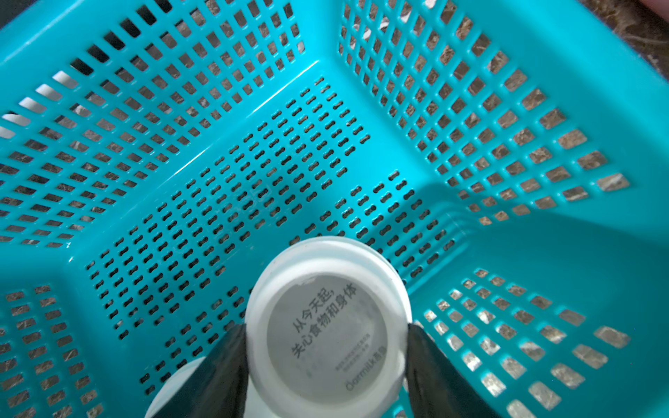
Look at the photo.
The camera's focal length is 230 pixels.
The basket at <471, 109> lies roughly 123mm from the fingertips.
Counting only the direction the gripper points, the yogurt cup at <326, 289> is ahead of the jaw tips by 11mm.
